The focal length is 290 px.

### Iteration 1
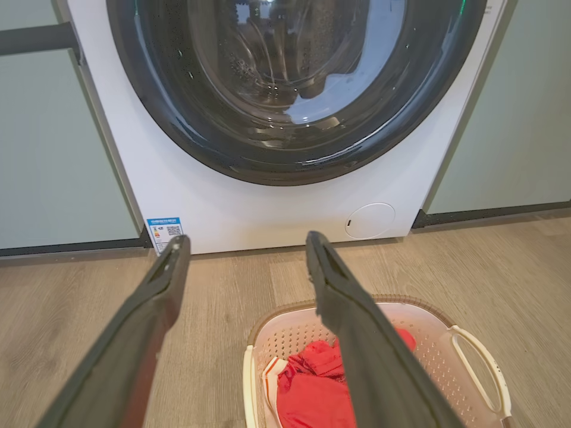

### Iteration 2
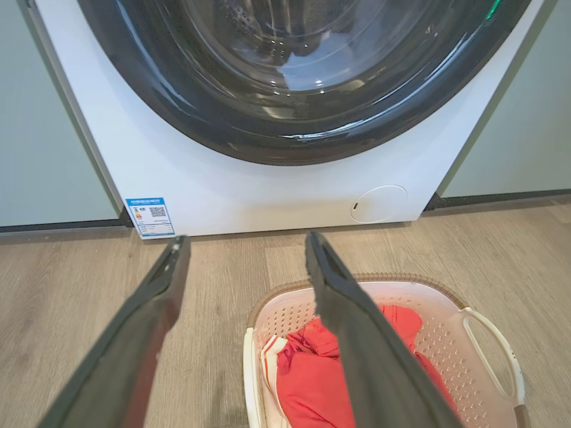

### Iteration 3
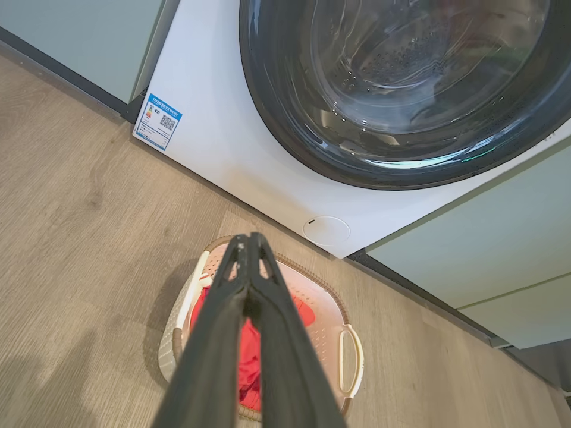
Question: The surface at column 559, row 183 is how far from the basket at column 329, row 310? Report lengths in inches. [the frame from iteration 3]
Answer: 19.5 inches

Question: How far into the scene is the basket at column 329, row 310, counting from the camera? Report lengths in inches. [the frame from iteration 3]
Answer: 21.5 inches

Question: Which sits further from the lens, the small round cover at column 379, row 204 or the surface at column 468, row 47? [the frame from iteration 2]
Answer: The small round cover at column 379, row 204

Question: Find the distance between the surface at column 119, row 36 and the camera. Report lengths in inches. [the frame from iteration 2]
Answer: 11.1 inches

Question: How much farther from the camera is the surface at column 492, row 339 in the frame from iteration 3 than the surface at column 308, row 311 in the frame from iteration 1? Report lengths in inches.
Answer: 28.1 inches

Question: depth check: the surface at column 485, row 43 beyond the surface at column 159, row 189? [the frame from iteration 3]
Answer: No

